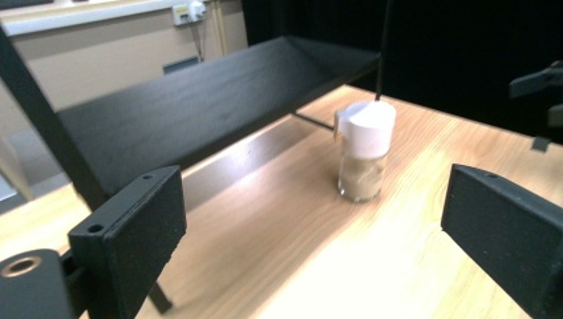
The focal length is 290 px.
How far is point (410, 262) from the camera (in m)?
0.389
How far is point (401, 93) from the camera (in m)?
1.031
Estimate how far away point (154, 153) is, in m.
0.276
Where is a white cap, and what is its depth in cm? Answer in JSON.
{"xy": [364, 121], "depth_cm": 38.2}
